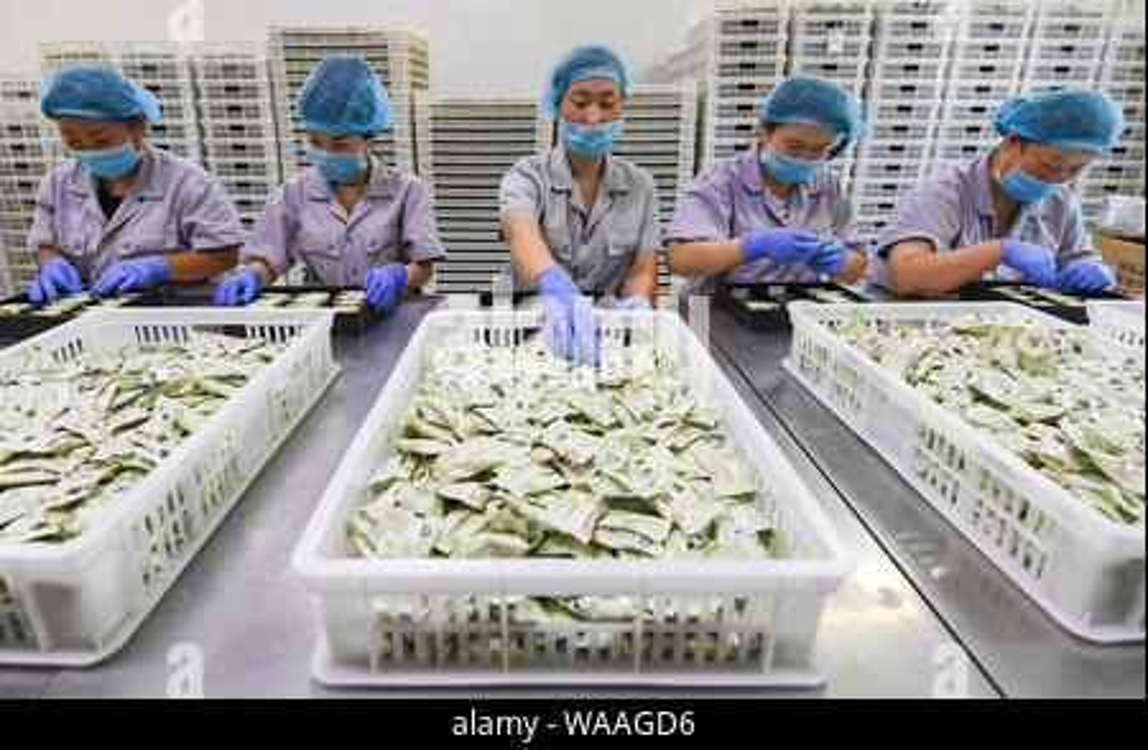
Question: Is the dark blue face mask at 108,159 or the blue rubber glove at 567,317 the nearer one?
Answer: The blue rubber glove, it seems.

Question: What's the camera depth reading for the white plastic crate at 493,580?
Answer: Estimated at 0.589 meters.

